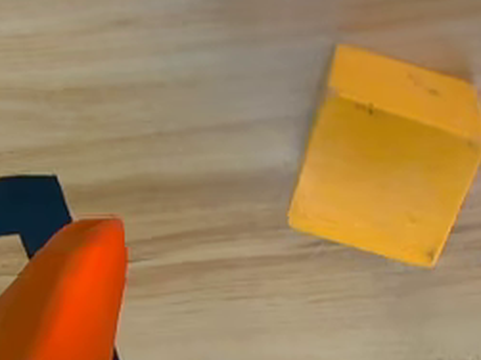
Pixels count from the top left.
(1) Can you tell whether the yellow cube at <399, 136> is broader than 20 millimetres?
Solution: Yep.
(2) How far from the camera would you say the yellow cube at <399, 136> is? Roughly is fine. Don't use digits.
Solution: One hundred seventy-seven millimetres.
